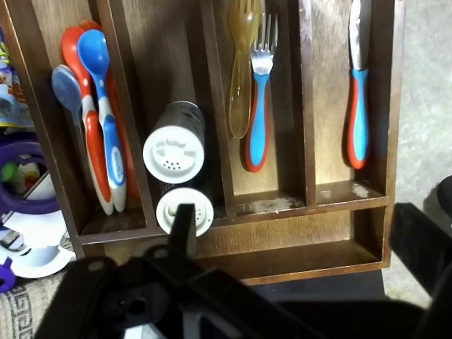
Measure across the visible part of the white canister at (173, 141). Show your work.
Actual span ≈ 3.8 cm
Edge pixels: (146, 141), (204, 143)
Span in the image = sqrt((204 - 146)^2 + (143 - 141)^2) = 58 px
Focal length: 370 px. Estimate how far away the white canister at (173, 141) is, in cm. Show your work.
Distance from the camera = focal length * actual span / span in the image = 370 * 3.8 / 58 = 24.2 cm
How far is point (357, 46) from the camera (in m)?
0.302
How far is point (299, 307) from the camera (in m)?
0.093
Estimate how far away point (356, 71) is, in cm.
30.8
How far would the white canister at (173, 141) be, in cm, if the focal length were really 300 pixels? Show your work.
Distance from the camera = focal length * actual span / span in the image = 300 * 3.8 / 58 = 19.7 cm
